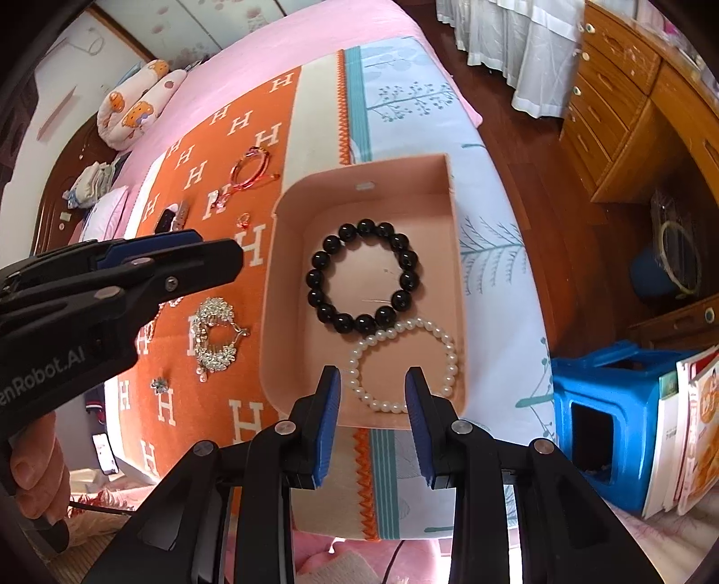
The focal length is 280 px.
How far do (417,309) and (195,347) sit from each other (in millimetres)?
234

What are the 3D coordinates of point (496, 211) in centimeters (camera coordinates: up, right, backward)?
(8.0, 10.3, -20.1)

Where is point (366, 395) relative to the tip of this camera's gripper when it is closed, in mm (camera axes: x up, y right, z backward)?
(-26, -4, -65)

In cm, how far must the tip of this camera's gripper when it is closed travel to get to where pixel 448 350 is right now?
7.5

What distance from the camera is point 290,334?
8.13 inches

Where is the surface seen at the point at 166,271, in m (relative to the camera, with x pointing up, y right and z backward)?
(0.013, -0.071, -0.075)

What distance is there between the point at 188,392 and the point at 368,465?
0.216m

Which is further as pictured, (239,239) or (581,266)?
(581,266)

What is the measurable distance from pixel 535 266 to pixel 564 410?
1.614ft

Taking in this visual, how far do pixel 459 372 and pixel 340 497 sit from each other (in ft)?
0.451

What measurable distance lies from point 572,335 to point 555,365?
148 mm

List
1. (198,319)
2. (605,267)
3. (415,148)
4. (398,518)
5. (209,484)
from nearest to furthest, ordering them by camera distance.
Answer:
1. (209,484)
2. (398,518)
3. (415,148)
4. (198,319)
5. (605,267)

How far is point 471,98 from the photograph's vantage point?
1.027 meters

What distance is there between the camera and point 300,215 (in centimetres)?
22.1

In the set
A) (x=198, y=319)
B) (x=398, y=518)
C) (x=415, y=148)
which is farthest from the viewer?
(x=198, y=319)

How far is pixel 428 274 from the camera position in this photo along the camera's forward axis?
0.204 meters

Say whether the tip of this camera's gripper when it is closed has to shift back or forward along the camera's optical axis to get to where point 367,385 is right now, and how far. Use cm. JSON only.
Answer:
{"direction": "forward", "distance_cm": 6.8}

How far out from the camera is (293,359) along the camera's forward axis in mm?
207

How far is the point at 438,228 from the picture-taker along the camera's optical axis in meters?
0.209

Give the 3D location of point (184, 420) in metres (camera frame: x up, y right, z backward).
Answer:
(-0.128, -0.215, -0.246)

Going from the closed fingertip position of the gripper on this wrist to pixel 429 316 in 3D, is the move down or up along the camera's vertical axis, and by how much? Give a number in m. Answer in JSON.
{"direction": "up", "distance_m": 0.031}

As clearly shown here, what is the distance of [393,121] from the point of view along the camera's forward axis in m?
0.252

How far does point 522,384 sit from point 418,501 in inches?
4.56

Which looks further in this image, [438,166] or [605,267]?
[605,267]

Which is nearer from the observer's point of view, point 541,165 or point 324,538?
point 324,538

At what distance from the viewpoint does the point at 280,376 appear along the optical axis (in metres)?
0.186

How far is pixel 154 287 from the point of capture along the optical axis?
7.2 centimetres
